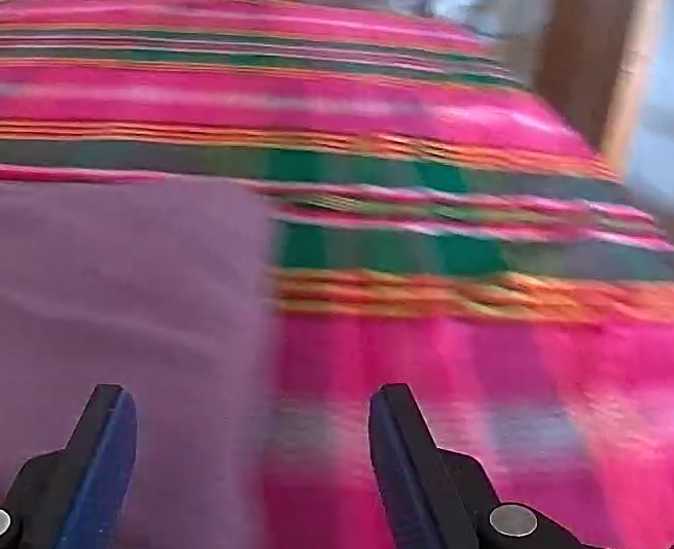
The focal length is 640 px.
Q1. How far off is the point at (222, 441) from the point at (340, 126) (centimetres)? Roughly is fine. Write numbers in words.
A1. twenty-seven centimetres

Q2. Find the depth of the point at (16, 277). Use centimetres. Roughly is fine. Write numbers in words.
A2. nineteen centimetres

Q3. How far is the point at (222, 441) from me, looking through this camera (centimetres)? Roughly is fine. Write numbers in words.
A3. fifteen centimetres

